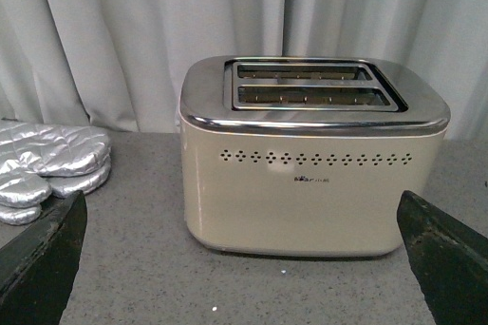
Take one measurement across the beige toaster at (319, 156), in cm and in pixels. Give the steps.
True size ≈ 23.2 cm
Opposite edges: (181, 154), (434, 159)
Size in pixels = √((434 − 181)² + (159 − 154)²) = 253 px
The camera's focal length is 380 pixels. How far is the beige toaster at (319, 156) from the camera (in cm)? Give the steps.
Depth = focal length × true size / size in pixels = 380 × 23.2 / 253 = 34.8 cm
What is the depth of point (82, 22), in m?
0.529
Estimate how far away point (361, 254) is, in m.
0.400
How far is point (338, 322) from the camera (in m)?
0.354
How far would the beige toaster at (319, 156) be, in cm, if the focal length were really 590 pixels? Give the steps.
Depth = focal length × true size / size in pixels = 590 × 23.2 / 253 = 54.1 cm
